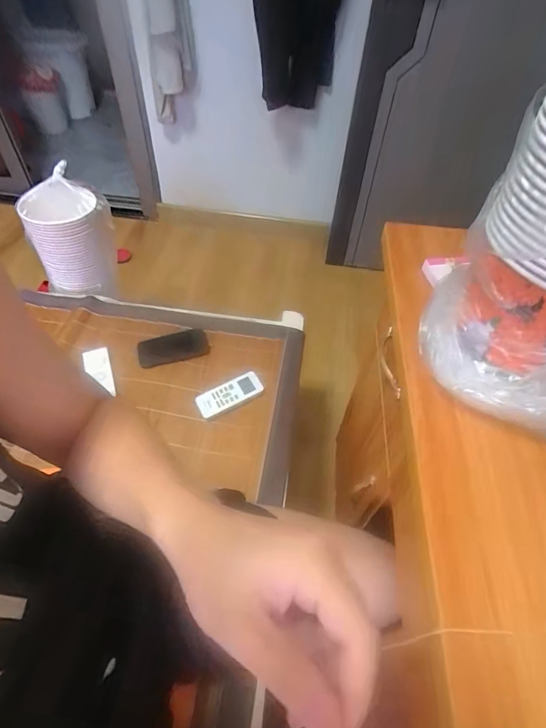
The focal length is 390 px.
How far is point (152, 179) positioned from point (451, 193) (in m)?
1.382

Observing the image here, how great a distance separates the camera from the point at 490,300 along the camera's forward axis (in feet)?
1.157

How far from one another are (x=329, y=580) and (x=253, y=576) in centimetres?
3.7

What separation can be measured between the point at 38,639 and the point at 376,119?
39.50 inches

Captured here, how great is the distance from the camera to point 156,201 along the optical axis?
1.900m

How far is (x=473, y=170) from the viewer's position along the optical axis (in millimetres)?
1044

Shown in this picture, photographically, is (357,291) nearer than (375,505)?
No

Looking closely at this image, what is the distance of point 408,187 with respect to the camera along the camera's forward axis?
3.699 ft

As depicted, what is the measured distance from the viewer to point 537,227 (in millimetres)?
286

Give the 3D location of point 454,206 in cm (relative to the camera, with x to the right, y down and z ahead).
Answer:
(56.1, -48.8, 121.4)

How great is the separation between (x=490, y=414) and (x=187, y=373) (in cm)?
68.7

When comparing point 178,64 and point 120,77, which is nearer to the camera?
point 178,64

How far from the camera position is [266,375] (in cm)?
88.8

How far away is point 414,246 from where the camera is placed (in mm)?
610

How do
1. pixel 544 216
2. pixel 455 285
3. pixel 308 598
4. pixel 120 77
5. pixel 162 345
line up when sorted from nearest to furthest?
pixel 308 598 → pixel 544 216 → pixel 455 285 → pixel 162 345 → pixel 120 77

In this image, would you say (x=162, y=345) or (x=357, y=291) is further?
(x=357, y=291)

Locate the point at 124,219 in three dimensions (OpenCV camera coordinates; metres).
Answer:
(-0.732, -0.708, 1.924)

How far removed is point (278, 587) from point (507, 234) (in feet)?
1.005

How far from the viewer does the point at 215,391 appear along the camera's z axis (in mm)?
774

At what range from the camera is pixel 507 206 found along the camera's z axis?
31.5cm

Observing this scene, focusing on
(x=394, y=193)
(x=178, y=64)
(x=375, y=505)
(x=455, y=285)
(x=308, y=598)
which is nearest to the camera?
(x=308, y=598)

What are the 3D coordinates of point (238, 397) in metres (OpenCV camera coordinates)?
(-0.067, 0.066, 0.772)

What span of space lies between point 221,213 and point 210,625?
1799mm
